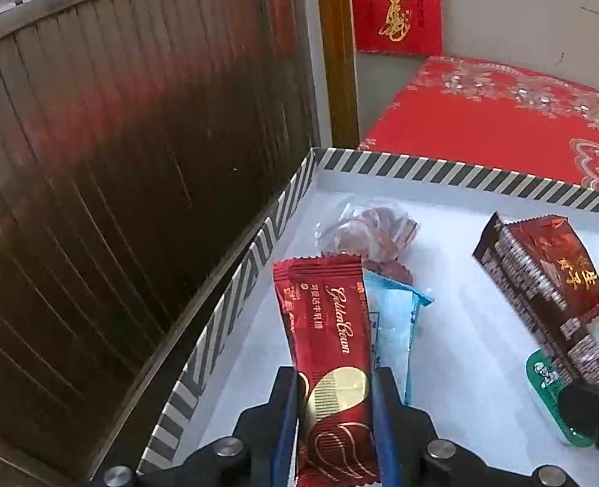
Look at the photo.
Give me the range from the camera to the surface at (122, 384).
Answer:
Roughly 15.1 in
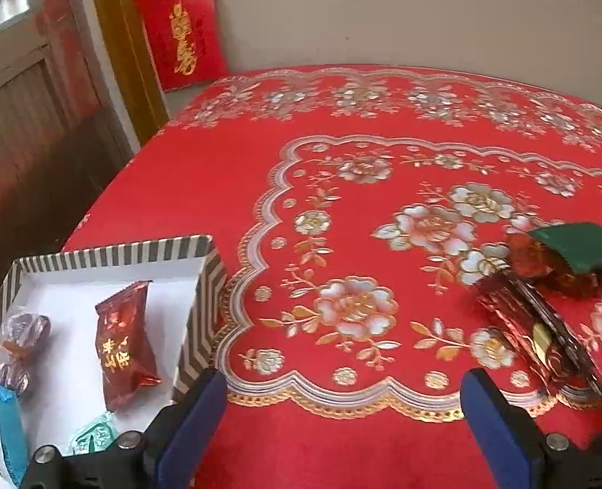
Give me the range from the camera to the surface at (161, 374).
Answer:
Roughly 7.0 in
